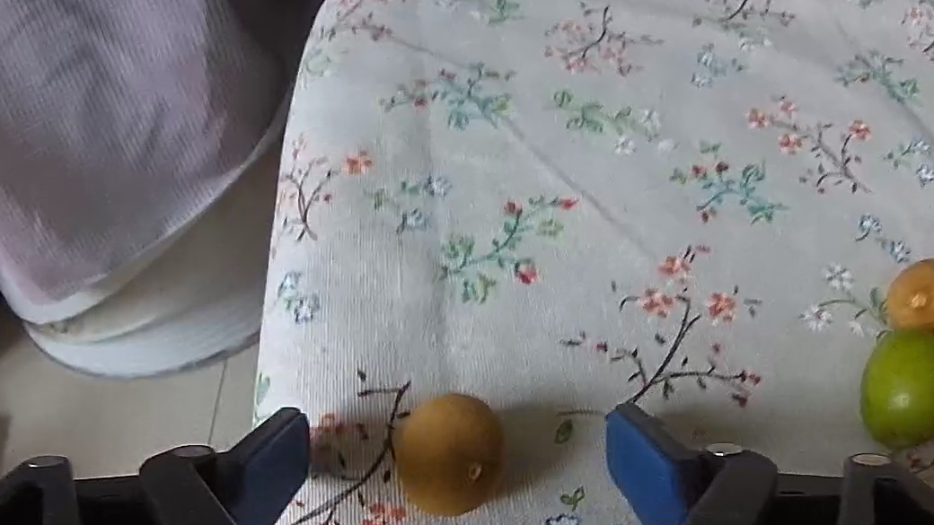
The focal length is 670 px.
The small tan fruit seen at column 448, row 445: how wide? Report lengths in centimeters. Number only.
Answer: 2.5
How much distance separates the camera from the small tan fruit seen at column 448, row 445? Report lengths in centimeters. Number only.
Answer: 14.7
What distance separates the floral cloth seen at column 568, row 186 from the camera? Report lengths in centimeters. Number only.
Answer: 23.4
